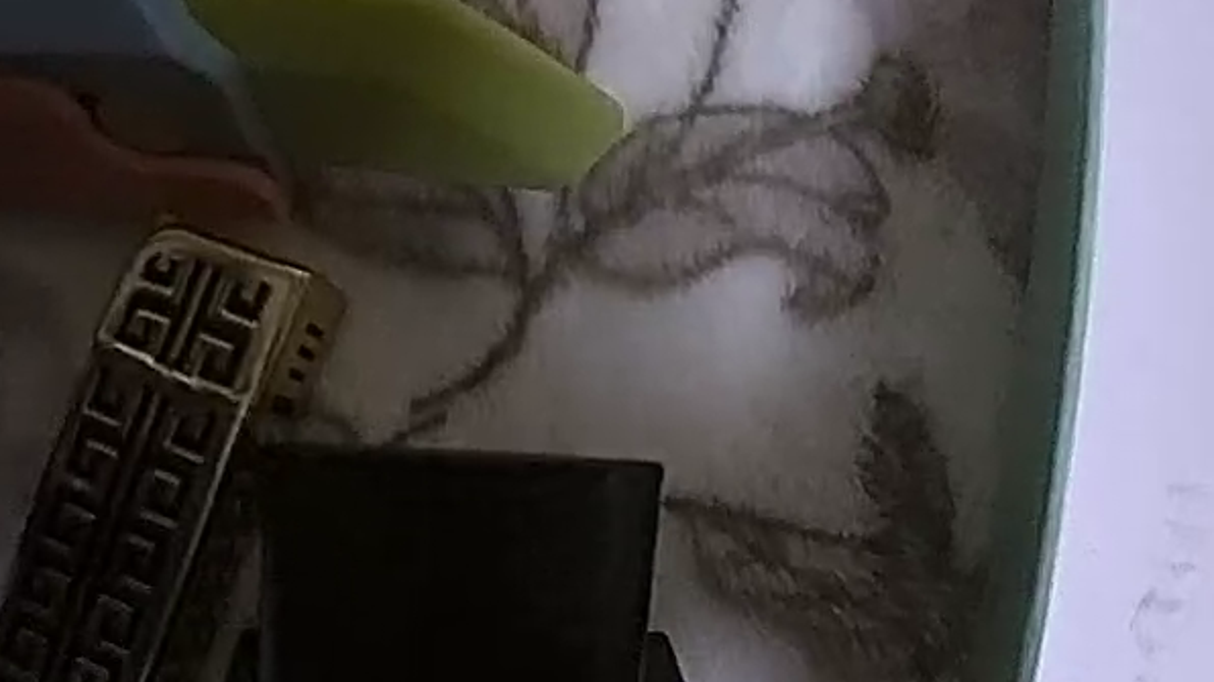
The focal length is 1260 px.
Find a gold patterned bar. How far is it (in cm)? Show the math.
Pixel: (92, 672)
Opposite edges: (20, 542), (222, 612)
Size in the image = sqrt((222 - 20)**2 + (612 - 542)**2) = 214 px
Physical size ~ 2.3 cm
Distance = focal length * physical size / size in the image = 1260 * 2.3 / 214 = 13.5 cm
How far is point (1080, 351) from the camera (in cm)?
9.9
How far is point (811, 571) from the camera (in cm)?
12.5
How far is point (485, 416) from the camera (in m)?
0.135
